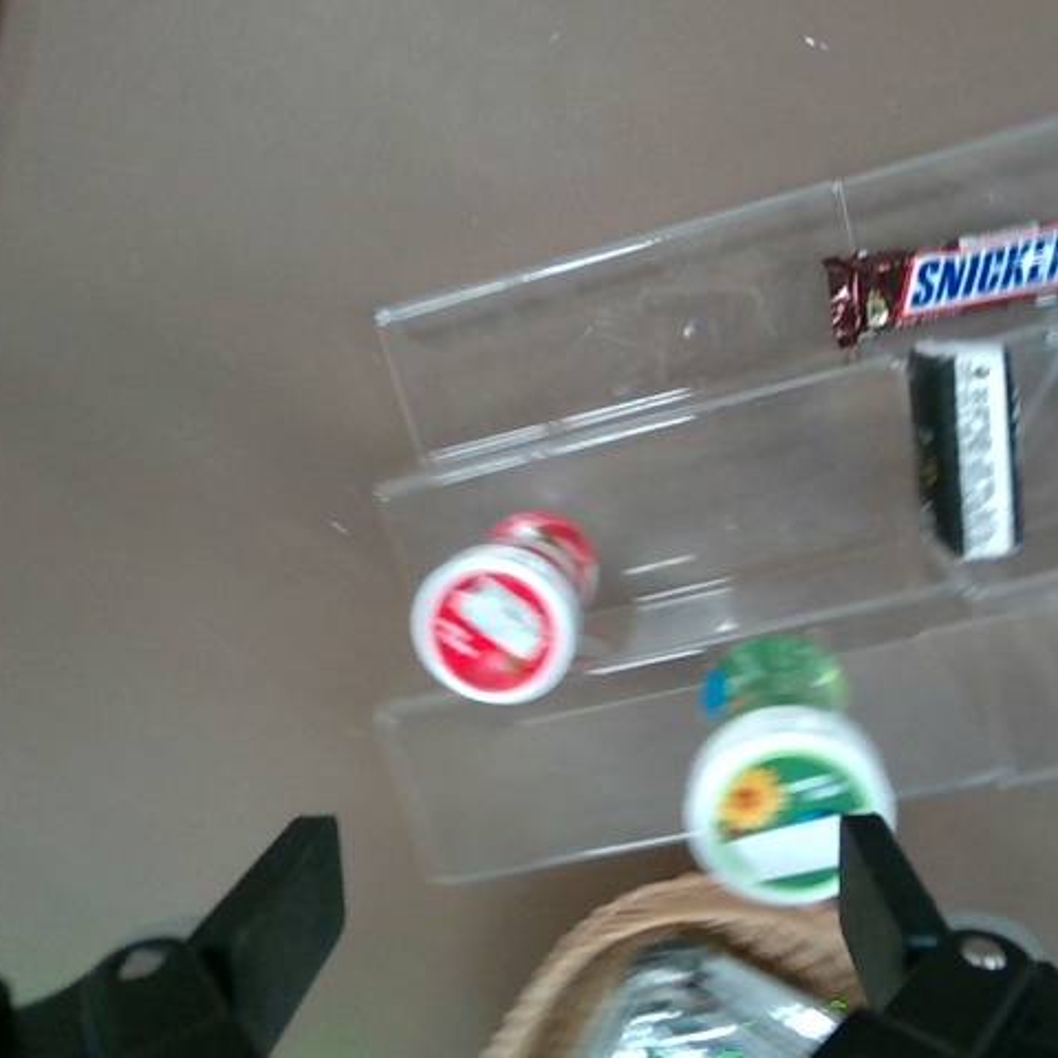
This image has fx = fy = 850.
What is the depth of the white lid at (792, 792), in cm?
24.2
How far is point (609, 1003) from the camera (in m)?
0.451
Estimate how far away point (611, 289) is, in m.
0.432
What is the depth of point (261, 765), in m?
0.511
